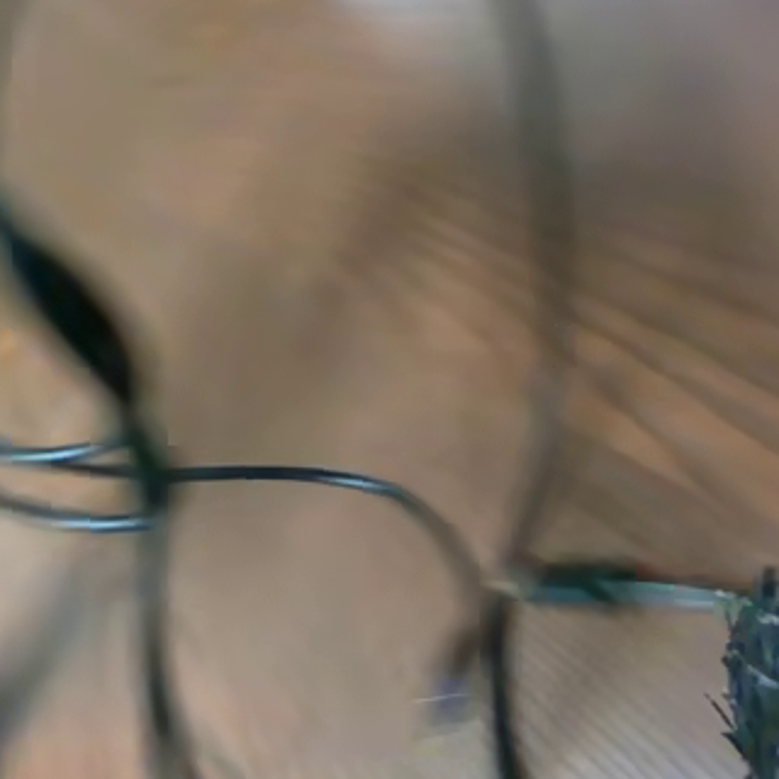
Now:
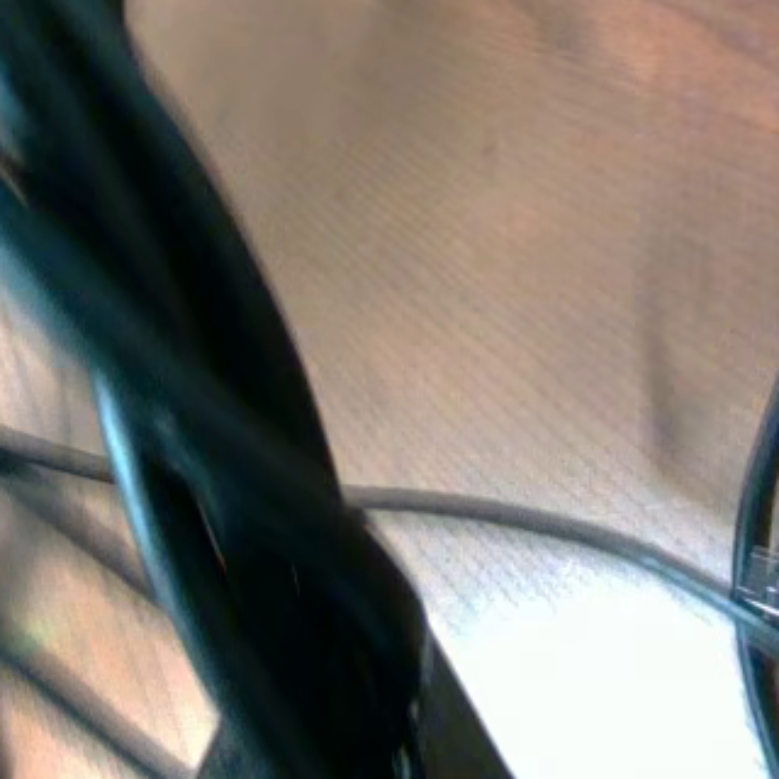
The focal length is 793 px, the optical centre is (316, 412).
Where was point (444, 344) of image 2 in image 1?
[320, 519]
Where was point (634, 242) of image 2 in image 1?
[423, 452]
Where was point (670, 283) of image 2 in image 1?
[437, 476]
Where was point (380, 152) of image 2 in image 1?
[303, 399]
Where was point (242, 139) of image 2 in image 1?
[226, 390]
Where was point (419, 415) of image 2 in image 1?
[300, 565]
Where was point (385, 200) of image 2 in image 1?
[301, 429]
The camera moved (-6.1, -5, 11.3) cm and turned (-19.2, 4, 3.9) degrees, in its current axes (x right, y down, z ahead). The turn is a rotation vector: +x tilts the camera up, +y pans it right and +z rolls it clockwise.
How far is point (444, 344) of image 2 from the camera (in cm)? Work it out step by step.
In image 1: (320, 519)
Lens distortion: small
Corrected for the turn = (320, 519) rotated by (19.2, -4, -3.9) degrees = (262, 252)
Disparity in x = 262 − 444 = -182 px
Pixels from centre = 262 − 316 = -54 px
Depth = (focal length × move right − pixels from centre × move ahead) ÷ disparity = (793 × (-6.1) − (-54) × 11.3) ÷ (-182) = (-4837.3 − (-610.2)) ÷ (-182) = -4227.1 ÷ (-182) = 23.2 cm
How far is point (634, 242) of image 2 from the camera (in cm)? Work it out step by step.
In image 1: (423, 452)
Lens distortion: small
Corrected for the turn = (423, 452) rotated by (19.2, -4, -3.9) degrees = (363, 175)
Disparity in x = 363 − 634 = -271 px
Pixels from centre = 363 − 316 = 47 px
Depth = (focal length × move right − pixels from centre × move ahead) ÷ disparity = (793 × (-6.1) − 47 × 11.3) ÷ (-271) = (-4837.3 − 531.1) ÷ (-271) = -5368.4 ÷ (-271) = 19.8 cm
